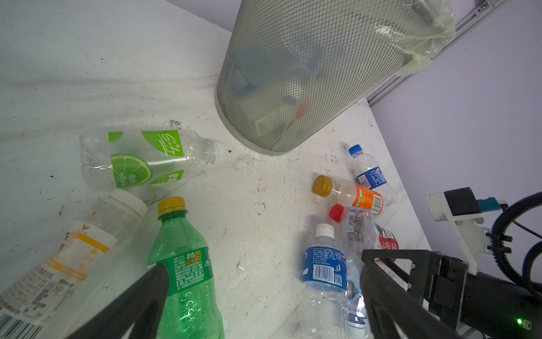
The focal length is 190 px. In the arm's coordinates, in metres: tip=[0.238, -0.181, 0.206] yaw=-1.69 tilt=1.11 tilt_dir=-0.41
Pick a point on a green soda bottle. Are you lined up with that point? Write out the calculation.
Green soda bottle: at (190, 314)
Going straight down, the gripper lands at: (200, 287)
Gap right in the image ≈ -0.005 m
Gap up in the image ≈ -0.021 m
Image right, in the arm's axes = (cos(yaw), sin(yaw)) = (cos(-1.69), sin(-1.69)) = (-0.119, -0.993)
Image up, in the arm's axes = (-sin(yaw), cos(yaw)) = (0.993, -0.119)
Move = gap right · image right + gap up · image up = -0.005 · (-0.119, -0.993) + (-0.021) · (0.993, -0.119) = (-0.020, 0.007) m
Goal = tip + move = (0.238, -0.181) + (-0.020, 0.007) = (0.218, -0.174) m
Length of the move = √((-0.020)² + 0.007²) = 0.021 m
Lined up (within 0.02 m)? 0.021 ≥ 0.02, so no
